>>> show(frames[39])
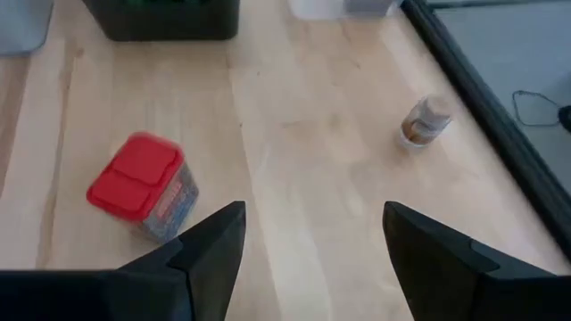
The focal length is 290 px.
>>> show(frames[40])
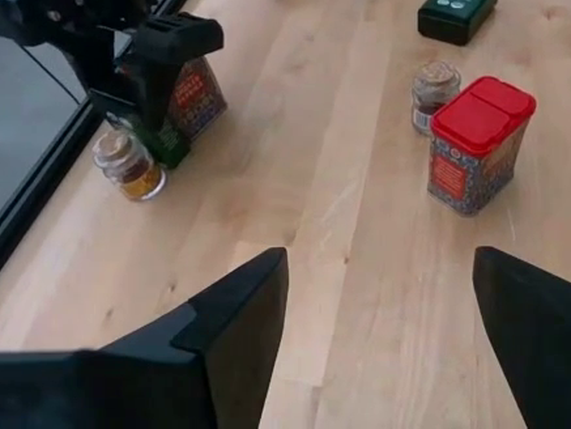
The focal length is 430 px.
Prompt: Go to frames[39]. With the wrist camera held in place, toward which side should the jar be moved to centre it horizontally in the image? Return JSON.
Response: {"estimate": "left"}

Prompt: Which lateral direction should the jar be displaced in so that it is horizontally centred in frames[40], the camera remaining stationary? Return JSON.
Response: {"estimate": "right"}

